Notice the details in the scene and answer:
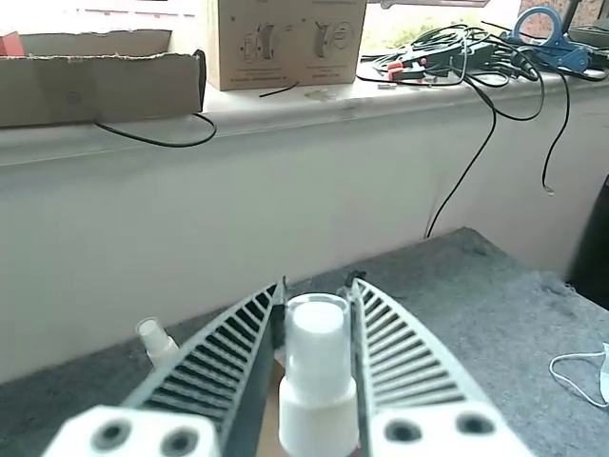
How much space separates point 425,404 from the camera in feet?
0.278

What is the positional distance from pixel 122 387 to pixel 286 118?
33.7 cm

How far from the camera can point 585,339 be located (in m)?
0.580

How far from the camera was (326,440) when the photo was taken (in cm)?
13.2

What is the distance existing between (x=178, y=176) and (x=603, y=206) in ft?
3.905

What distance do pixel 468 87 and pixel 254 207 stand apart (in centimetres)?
35.9

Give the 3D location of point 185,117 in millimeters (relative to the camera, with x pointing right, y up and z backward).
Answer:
(-109, 100, -393)

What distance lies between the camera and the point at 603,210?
1.188 metres

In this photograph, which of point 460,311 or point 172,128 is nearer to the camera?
point 172,128

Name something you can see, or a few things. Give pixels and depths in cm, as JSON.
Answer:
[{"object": "wall", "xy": [285, 200], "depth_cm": 55.4}]

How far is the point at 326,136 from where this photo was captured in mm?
545

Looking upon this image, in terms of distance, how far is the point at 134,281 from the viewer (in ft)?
1.593

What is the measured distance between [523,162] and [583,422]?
20.46 inches

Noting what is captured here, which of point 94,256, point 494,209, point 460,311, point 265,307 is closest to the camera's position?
point 265,307

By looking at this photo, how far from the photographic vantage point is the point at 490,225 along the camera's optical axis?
2.873 ft

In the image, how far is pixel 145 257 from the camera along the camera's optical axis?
0.480 metres

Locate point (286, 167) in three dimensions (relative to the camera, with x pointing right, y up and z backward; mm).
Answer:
(-22, 75, -532)

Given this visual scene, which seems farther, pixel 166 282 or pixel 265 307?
pixel 166 282
